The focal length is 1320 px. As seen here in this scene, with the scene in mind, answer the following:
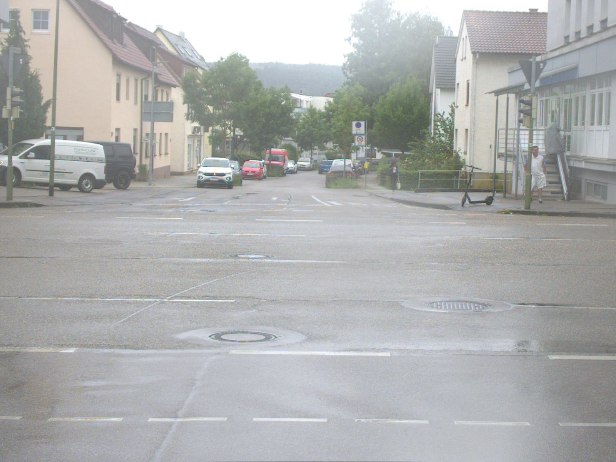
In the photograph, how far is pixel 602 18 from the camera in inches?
1666

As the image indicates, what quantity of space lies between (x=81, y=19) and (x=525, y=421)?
2321 inches

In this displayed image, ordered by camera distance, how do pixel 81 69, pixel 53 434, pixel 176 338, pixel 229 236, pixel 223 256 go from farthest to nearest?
pixel 81 69, pixel 229 236, pixel 223 256, pixel 176 338, pixel 53 434

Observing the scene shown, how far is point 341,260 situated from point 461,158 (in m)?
55.6

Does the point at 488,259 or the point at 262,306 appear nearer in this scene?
the point at 262,306

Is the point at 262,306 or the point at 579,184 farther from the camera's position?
the point at 579,184

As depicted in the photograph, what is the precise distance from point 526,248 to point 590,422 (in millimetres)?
13740

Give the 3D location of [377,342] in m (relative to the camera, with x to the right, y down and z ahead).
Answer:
(0.70, 1.12, 13.35)

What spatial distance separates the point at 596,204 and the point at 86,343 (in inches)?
1003

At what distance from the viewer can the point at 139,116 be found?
2811 inches

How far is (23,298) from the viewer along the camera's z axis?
52.9 ft

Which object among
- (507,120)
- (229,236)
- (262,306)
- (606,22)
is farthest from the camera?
(507,120)

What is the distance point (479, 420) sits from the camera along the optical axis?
30.5 ft

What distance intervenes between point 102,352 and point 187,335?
1.33 m

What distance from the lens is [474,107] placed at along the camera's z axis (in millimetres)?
78386

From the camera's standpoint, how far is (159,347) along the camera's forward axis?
503 inches

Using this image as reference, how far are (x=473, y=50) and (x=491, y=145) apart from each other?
7.94 m

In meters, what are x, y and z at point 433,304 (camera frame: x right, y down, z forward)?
(1.51, 0.88, 15.91)

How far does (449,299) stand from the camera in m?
16.2

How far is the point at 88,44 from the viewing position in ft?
215

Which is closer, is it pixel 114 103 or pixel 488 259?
pixel 488 259

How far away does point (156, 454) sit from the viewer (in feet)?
26.9

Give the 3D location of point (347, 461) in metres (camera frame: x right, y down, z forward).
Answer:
(0.24, 1.38, 7.94)
